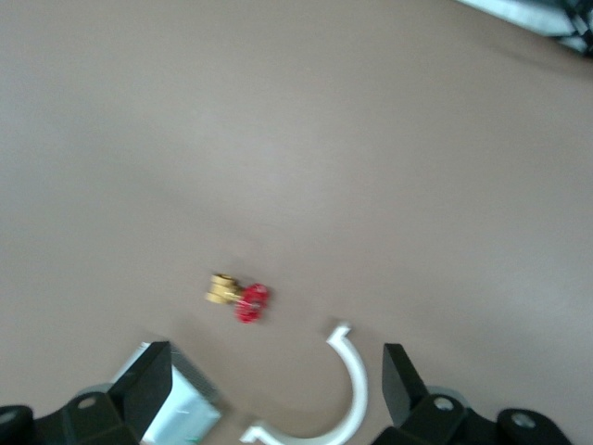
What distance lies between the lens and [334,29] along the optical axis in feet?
1.509

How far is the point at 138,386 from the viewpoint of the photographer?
0.394 feet

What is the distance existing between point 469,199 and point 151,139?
0.429m

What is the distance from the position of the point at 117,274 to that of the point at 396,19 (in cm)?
50.9

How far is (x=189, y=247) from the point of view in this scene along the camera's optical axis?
49.3 centimetres

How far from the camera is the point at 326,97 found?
0.461 meters

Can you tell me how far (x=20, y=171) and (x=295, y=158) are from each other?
42.5 cm

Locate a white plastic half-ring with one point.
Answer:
(360,394)

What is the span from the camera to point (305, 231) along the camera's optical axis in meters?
0.465

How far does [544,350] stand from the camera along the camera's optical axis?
41.4cm

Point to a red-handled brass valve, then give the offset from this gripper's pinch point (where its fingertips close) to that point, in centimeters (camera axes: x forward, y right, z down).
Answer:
(236, 297), offset (29.3, -7.0, 2.8)

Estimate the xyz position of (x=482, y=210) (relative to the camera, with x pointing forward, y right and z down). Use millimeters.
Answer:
(427, 219, -18)

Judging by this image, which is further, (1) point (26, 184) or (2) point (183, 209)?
(1) point (26, 184)

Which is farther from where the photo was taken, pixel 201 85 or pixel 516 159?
pixel 201 85

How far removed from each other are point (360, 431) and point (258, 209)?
311 millimetres

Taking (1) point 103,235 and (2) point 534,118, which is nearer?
(2) point 534,118

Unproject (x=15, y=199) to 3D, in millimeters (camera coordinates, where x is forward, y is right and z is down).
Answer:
(543, -434, -41)

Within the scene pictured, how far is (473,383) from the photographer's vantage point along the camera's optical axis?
0.427 meters

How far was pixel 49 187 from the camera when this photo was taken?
0.533 meters
